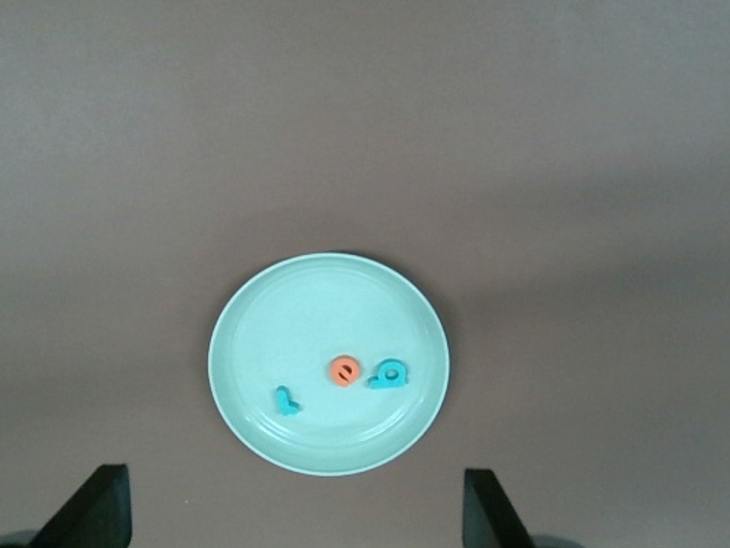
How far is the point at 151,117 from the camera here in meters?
0.431

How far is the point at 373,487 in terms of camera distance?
0.522 metres

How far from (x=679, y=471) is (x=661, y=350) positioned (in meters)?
0.123

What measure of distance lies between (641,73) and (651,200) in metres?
0.098

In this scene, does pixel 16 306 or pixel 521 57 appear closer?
pixel 521 57

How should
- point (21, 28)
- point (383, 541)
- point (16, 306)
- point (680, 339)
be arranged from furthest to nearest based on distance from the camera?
1. point (383, 541)
2. point (680, 339)
3. point (16, 306)
4. point (21, 28)

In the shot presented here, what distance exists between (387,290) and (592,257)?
17.1cm

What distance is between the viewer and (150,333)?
476 mm

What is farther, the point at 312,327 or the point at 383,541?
the point at 383,541

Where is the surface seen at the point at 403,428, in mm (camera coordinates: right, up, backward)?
(33, -133, -491)

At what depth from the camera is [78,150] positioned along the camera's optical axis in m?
0.435

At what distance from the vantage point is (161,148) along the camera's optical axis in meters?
0.437

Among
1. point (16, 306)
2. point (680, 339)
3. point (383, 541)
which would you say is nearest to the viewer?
point (16, 306)

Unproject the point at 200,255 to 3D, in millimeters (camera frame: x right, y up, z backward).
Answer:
(-136, 15, -460)

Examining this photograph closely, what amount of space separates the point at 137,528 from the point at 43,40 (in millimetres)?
434

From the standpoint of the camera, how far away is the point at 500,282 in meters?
0.476

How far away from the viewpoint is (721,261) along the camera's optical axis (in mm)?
480

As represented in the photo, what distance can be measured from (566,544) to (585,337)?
0.211 m

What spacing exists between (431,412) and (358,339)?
86 mm

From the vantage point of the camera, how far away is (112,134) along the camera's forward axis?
43.3 cm

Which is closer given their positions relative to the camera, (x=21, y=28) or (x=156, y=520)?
(x=21, y=28)

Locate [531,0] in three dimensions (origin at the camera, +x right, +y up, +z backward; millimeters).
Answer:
(122, 202, -422)

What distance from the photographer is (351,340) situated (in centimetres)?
48.0
